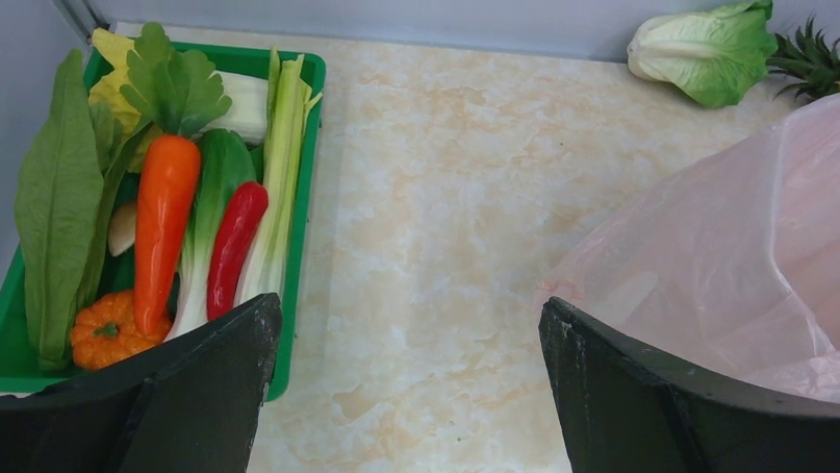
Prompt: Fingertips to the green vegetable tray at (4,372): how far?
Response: Around 0.400 m

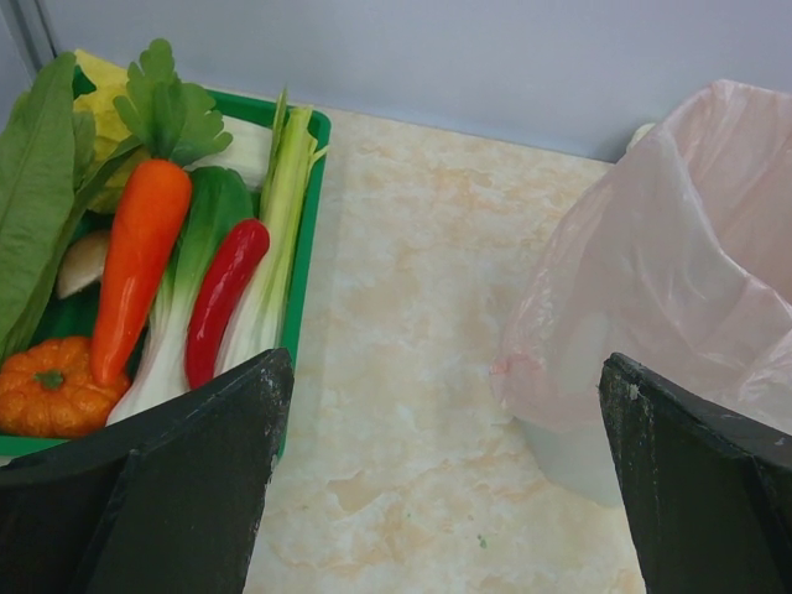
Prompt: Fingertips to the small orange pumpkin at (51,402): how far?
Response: Around 0.312 m

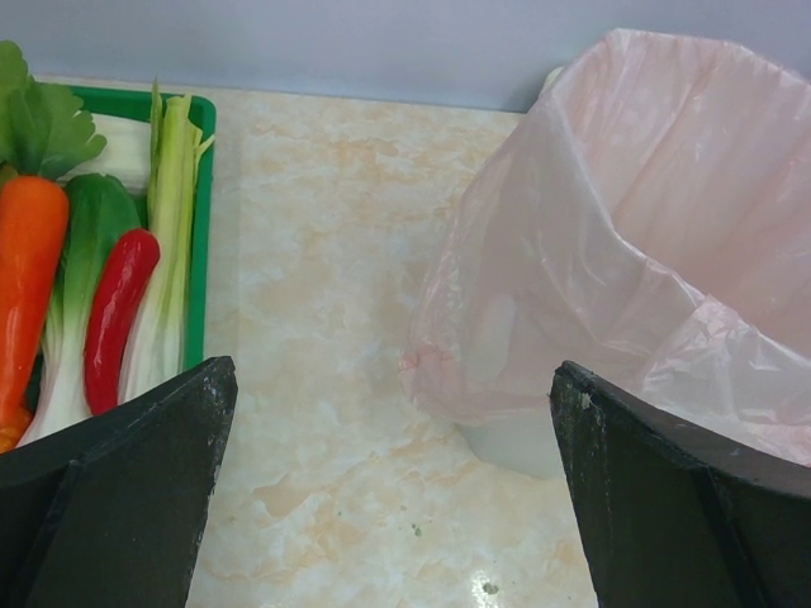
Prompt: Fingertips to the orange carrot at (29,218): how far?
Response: Around 0.339 m

